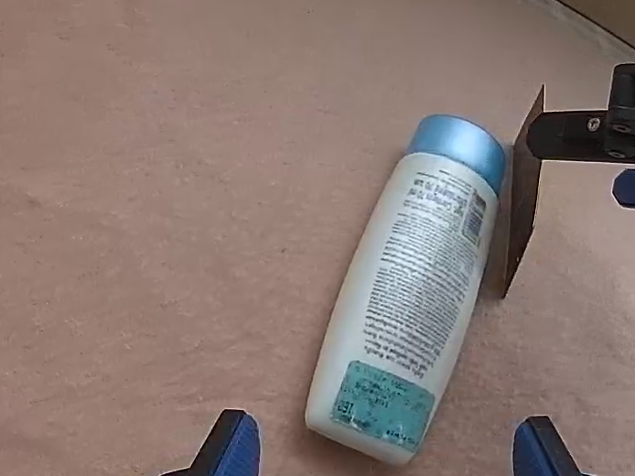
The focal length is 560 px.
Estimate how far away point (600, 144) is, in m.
0.174
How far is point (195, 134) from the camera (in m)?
0.207
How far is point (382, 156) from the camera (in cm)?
24.1
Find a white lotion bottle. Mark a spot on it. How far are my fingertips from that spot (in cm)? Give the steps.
Where the fingertips would meet: at (385, 420), depth ≈ 13.1 cm
White lotion bottle: at (406, 299), depth ≈ 18.0 cm
Forward = object depth − fingertip depth = 18.0 − 13.1 = 4.9 cm
Right of the fingertips ≈ 0.7 cm
Down from the fingertips ≈ -2.6 cm
Total distance = √(forward² + right² + down²) = √(4.9² + 0.7² + (-2.6)²) = 5.6 cm
